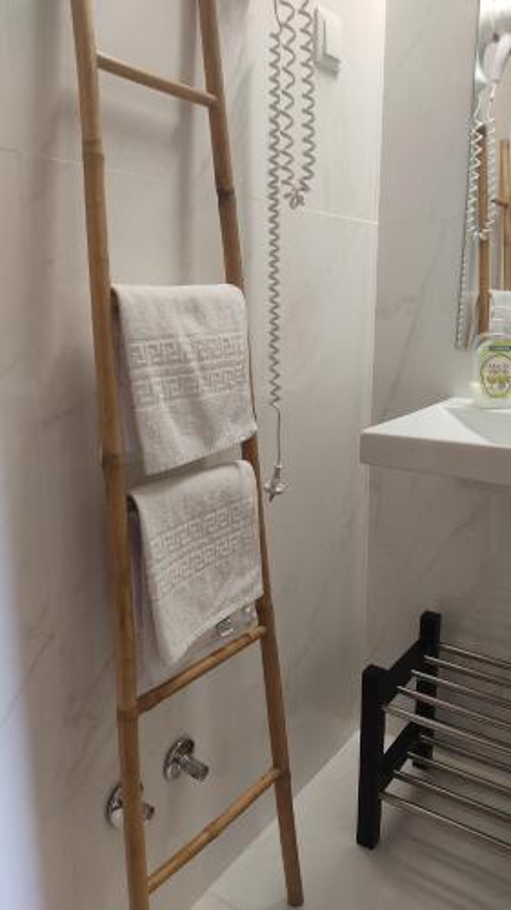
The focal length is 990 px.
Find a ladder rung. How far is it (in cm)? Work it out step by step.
Position in the image: (213, 830)
Edges: (148, 887), (279, 770)
Size in the image = √((279 − 148)² + (887 − 770)²) = 176 px
Real size ≈ 33.3 cm
Depth = focal length × real size / size in the image = 990 × 33.3 / 176 = 187.3 cm
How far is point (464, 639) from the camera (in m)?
2.49
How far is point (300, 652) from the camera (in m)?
2.36
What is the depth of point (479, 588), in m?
2.43
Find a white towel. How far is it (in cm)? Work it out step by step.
Position in the image: (199, 554)
Edges: (173, 665), (213, 468)
Size in the image = √((213 − 173)² + (665 − 468)²) = 201 px
Real size ≈ 35.5 cm
Depth = focal length × real size / size in the image = 990 × 35.5 / 201 = 174.9 cm
